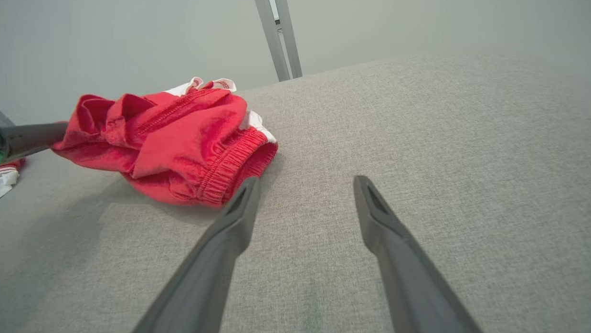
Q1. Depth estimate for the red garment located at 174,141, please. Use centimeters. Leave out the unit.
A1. 19.2

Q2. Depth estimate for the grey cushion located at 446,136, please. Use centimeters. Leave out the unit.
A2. 22.6

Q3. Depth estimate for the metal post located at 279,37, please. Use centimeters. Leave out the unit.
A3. 66.4

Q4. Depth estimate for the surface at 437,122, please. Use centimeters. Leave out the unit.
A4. 24.3

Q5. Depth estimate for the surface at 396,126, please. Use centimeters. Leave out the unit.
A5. 25.1

